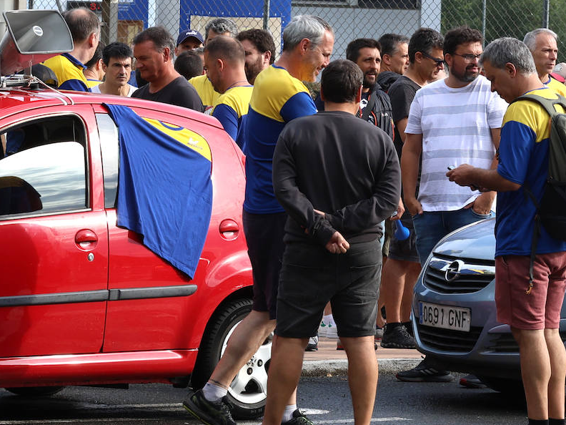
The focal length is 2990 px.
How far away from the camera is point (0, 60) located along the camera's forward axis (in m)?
16.6

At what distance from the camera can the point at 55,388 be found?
55.6 feet

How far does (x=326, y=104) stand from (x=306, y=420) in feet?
4.93

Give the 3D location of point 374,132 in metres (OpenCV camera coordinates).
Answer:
(0.40, -0.35, 13.26)

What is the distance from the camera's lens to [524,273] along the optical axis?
13.6 metres

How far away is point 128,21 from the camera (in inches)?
1600

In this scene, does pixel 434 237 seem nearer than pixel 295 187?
No

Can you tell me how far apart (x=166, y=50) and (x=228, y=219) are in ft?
9.19

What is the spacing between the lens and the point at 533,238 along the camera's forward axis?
13.5 metres

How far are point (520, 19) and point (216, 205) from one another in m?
54.9

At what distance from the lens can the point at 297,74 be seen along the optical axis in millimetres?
14267

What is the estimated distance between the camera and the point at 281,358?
13.2 m

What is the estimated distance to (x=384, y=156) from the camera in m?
13.3

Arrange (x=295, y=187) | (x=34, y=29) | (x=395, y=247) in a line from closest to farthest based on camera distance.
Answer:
1. (x=295, y=187)
2. (x=34, y=29)
3. (x=395, y=247)

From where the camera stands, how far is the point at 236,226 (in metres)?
15.6

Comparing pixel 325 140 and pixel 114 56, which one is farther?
pixel 114 56

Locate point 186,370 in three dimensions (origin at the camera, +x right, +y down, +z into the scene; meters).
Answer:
(-0.49, 0.80, 15.18)

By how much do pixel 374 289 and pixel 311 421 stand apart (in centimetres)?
214

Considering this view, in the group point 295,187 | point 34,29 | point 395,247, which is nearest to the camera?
point 295,187

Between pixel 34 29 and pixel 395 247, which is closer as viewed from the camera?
pixel 34 29

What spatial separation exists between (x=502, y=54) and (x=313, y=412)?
298cm

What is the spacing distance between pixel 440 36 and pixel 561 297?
6531 millimetres

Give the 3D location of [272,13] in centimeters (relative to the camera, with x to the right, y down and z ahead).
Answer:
(-15, -290, 4344)
